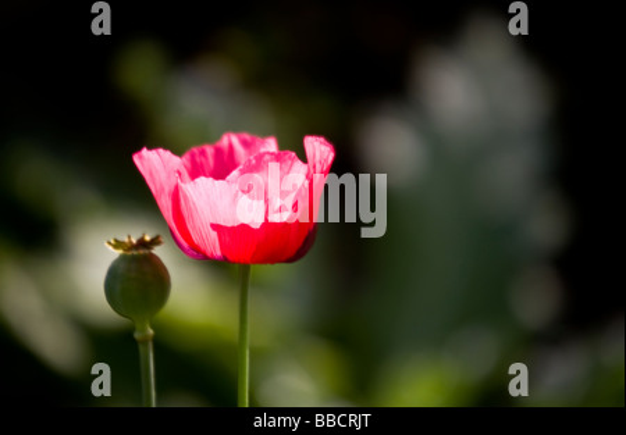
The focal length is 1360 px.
Question: What is the Euclidean distance between the poppy stem seen at (244, 339) and the green seed pod seen at (137, 280)?
Answer: I'd say 0.058 m.

Question: Would you say the pink and white petal seen at (164, 189) lies more than 0.26 m from where the camera is?
Answer: Yes

Question: Where along the depth axis is the pink poppy flower, counting from the camera?
Answer: It's about 0.618 m away.

Question: Give me the depth of the poppy stem seen at (244, 339).
Answer: I'd say 0.595 m.

Question: In this picture, how far from the camera is the green seed pod?
Answer: Depth: 0.612 m.

